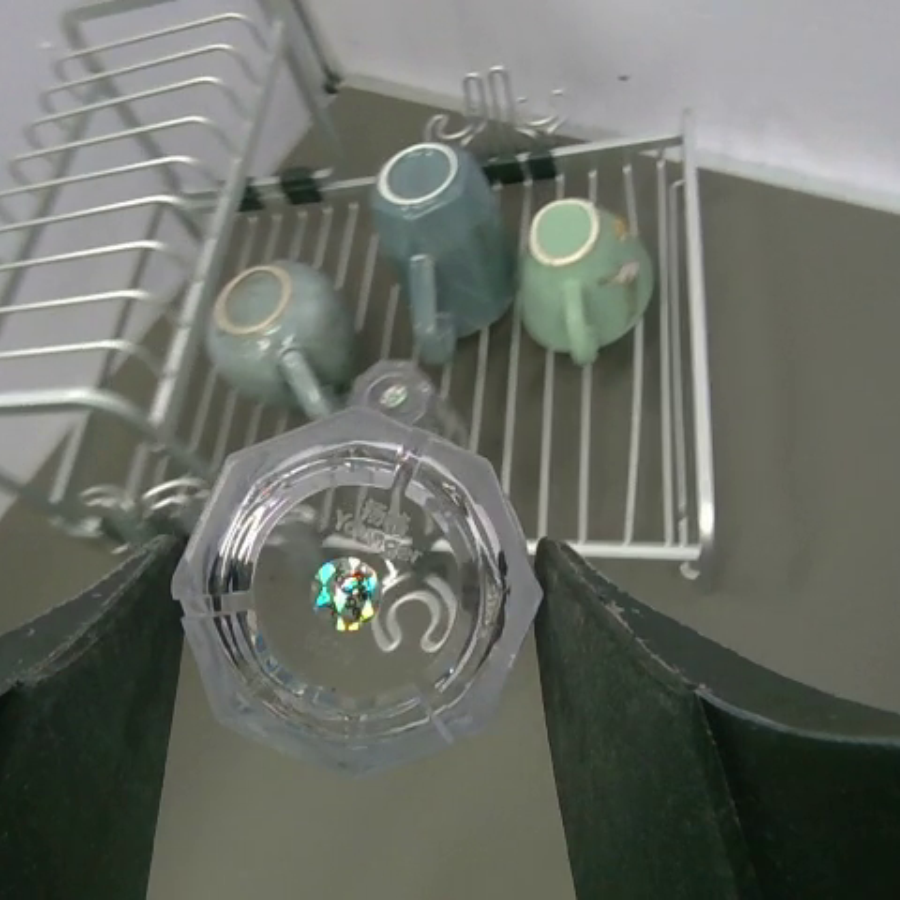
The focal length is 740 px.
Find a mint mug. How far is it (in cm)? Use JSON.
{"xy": [434, 207], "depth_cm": 42.3}
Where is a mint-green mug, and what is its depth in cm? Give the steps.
Pixel: (584, 295)
Edge pixels: (547, 348), (614, 214)
Size in the image = √((614 - 547)² + (348 - 214)²) = 150 px
True size ≈ 9.0 cm
Distance = focal length · true size / size in the image = 740 · 9.0 / 150 = 44.4 cm
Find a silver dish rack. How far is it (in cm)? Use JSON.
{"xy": [597, 449], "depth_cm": 48.2}
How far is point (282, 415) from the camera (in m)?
0.552
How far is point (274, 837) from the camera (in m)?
0.452
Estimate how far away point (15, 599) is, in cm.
59.7
